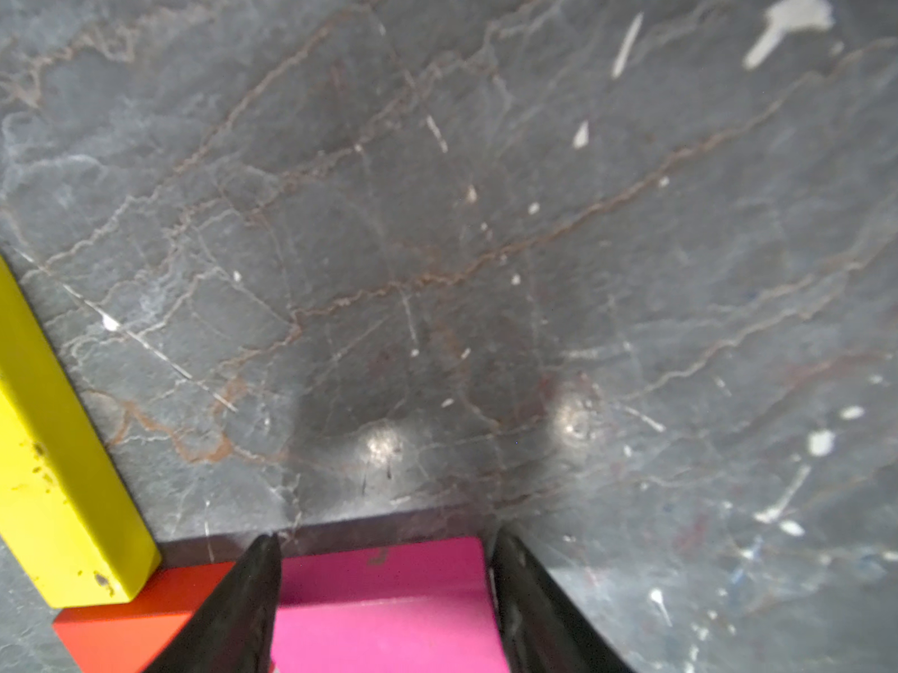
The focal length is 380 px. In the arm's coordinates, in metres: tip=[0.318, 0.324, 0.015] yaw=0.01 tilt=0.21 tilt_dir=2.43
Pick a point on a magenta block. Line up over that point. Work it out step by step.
Magenta block: at (384, 605)
Going straight down, the gripper lands at: (396, 552)
Error right in the picture ≈ -0.001 m
Error up in the picture ≈ -0.006 m
Picture right, in the arm's axes = (cos(yaw), sin(yaw)) = (cos(0.01), sin(0.01)) = (1.000, 0.010)
Picture up, in the arm's axes = (-sin(yaw), cos(yaw)) = (-0.010, 1.000)
Move = error right × picture right + error up × picture up = -0.001 × (1.000, 0.010) + (-0.006) × (-0.010, 1.000) = (-0.001, -0.006) m
Target = tip + move = (0.318, 0.324) + (-0.001, -0.006) = (0.317, 0.318) m
Distance to move = √((-0.001)² + (-0.006)²) = 0.006 m
Lined up before moving (within 0.02 m)? 0.006 < 0.02, so yes
